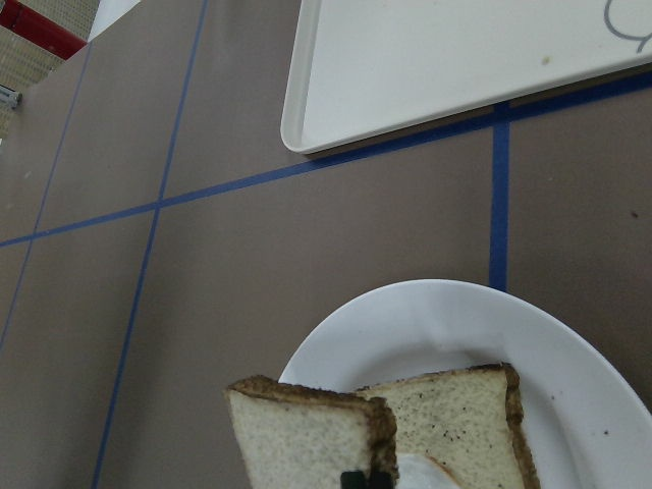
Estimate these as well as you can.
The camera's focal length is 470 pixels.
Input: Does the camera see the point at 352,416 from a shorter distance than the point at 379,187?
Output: yes
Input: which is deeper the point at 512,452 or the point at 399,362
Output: the point at 399,362
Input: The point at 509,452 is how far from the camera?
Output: It's about 20.6 centimeters away.
